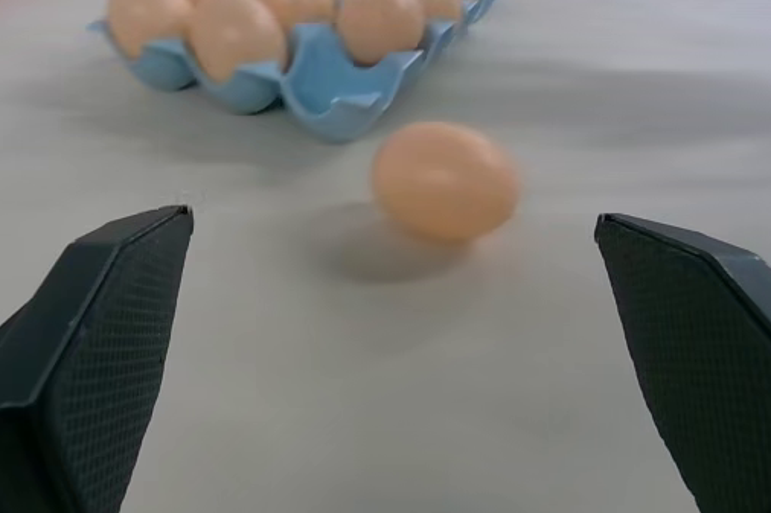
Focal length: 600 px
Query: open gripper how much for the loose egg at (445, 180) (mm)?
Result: 50mm
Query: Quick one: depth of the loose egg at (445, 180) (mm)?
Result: 192mm
